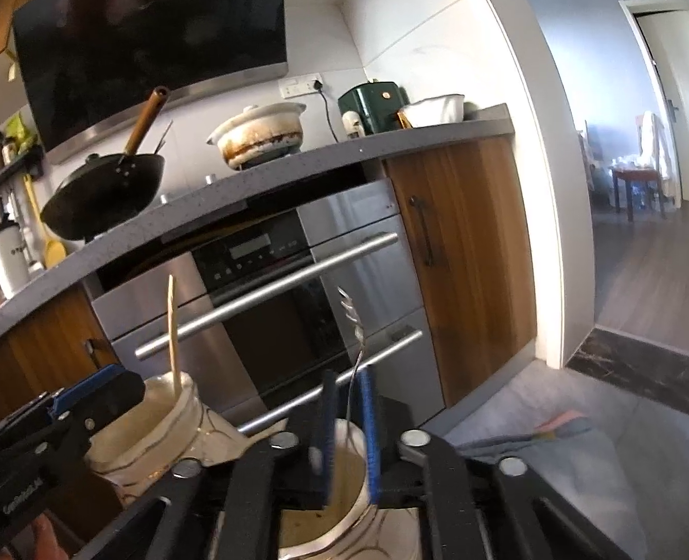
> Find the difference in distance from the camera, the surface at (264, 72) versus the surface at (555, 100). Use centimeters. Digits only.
24.8
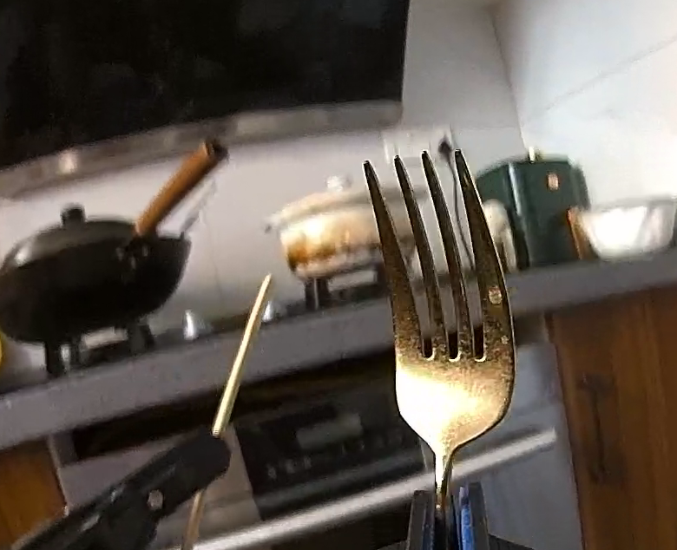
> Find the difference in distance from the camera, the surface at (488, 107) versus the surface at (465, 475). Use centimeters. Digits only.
77.9
